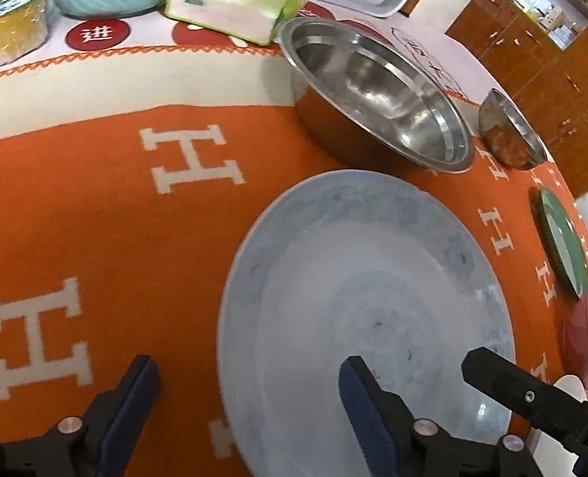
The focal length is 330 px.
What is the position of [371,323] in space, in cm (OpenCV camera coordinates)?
(3.9, 4.1, 15.3)

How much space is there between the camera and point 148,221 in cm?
13.7

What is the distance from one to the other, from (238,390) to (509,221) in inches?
12.69

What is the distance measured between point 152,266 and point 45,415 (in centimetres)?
7.9

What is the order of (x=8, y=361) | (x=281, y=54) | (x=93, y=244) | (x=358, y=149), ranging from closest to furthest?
(x=8, y=361) < (x=93, y=244) < (x=358, y=149) < (x=281, y=54)

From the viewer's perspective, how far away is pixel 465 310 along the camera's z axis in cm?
17.9

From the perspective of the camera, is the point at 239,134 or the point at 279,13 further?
the point at 279,13

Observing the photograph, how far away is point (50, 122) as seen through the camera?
0.138 metres

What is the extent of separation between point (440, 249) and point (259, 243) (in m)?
0.118

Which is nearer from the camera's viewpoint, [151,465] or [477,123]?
[151,465]

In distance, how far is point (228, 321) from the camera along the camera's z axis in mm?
103

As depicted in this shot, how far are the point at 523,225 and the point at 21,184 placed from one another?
1.436 ft

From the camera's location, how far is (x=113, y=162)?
0.143m

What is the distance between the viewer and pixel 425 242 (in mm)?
182

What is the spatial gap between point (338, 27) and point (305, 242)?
0.599 ft

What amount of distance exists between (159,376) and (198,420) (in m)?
0.023

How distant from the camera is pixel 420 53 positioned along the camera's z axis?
16.90 inches

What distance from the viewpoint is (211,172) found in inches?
6.41

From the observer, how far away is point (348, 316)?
14.9 cm

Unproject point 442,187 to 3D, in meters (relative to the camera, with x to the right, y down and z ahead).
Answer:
(0.125, -0.045, 0.250)

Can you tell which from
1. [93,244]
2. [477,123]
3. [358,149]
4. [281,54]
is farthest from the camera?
[477,123]

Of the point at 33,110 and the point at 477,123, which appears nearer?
the point at 33,110

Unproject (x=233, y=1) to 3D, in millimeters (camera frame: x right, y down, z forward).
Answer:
(-39, -197, 211)
